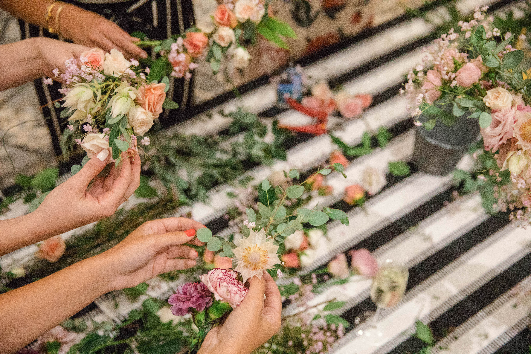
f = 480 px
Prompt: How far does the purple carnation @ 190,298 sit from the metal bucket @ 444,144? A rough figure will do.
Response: The purple carnation @ 190,298 lies at a distance from the metal bucket @ 444,144 of about 55 cm.

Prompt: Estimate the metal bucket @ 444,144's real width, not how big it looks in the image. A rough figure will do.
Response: The estimated width of the metal bucket @ 444,144 is 15 cm.

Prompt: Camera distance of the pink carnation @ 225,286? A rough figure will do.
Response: Measured from the camera, the pink carnation @ 225,286 is 57 cm away.

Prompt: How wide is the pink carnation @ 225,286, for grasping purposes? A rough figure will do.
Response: The estimated width of the pink carnation @ 225,286 is 6 cm.

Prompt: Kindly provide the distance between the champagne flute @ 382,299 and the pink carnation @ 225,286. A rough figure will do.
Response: The real-world distance between the champagne flute @ 382,299 and the pink carnation @ 225,286 is approximately 38 cm.

